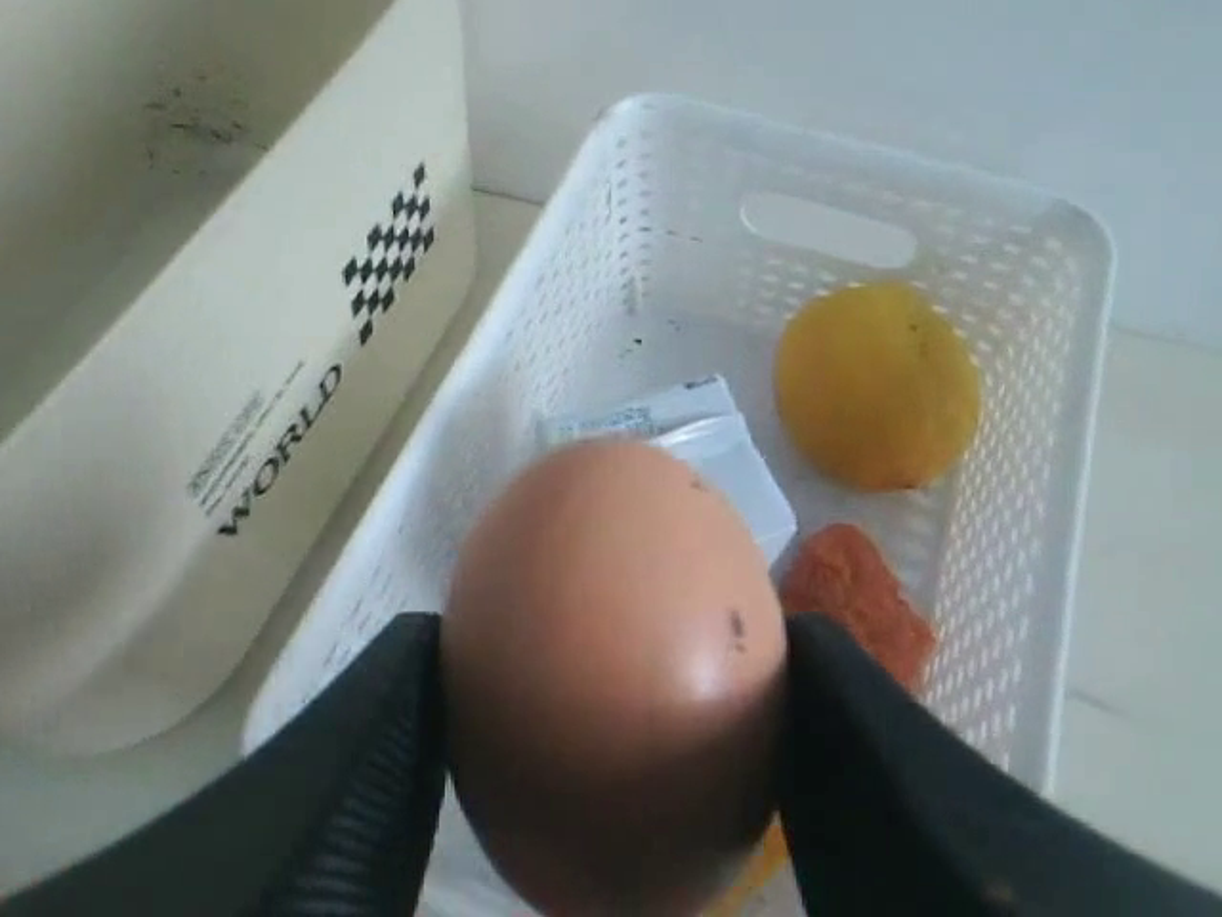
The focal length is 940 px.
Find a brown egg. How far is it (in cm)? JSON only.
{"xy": [613, 625], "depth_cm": 9.4}
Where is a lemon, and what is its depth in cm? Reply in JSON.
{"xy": [875, 377], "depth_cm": 27.0}
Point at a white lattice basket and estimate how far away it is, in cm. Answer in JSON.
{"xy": [669, 262], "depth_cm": 32.7}
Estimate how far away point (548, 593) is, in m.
0.096
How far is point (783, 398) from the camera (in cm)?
29.3
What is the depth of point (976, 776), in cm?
8.1
